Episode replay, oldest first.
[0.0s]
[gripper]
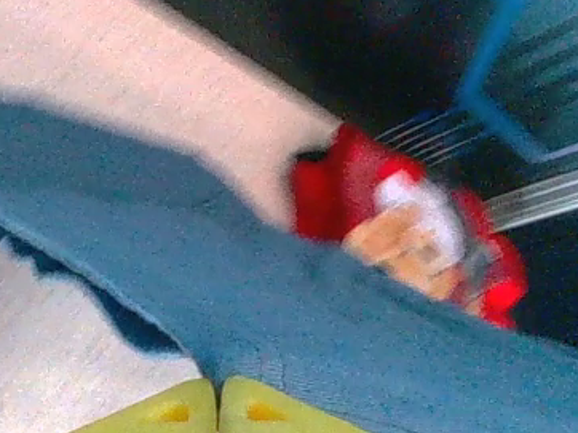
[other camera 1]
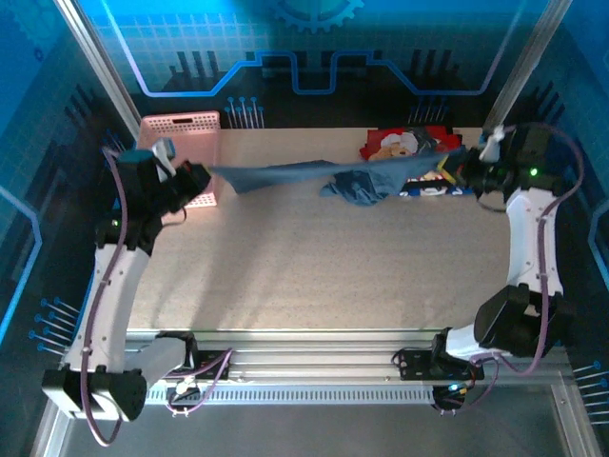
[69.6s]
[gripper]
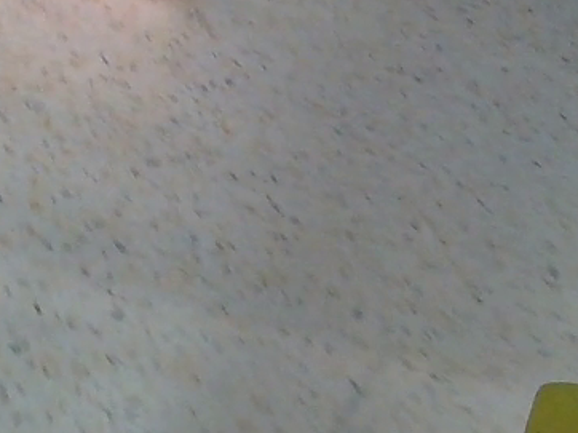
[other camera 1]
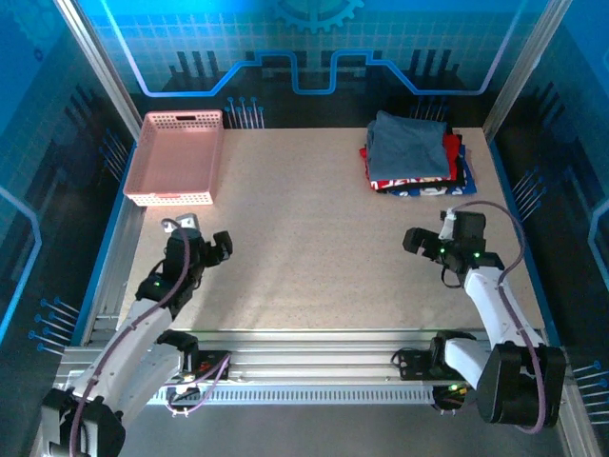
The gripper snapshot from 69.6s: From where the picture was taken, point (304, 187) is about 10 in away.
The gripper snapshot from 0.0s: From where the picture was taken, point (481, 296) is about 28 in away.
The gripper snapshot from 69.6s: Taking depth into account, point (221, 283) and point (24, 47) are 5 in apart.
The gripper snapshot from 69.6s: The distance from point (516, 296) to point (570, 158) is 3 in.
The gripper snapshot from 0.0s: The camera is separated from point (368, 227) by 25 in.
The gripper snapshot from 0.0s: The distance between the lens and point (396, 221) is 26 in.
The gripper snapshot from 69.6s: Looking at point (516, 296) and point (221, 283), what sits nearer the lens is point (221, 283).
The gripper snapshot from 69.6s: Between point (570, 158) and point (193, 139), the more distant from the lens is point (570, 158).
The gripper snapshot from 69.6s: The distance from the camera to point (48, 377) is 8 in.
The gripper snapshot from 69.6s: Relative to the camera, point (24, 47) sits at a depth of 10 in.
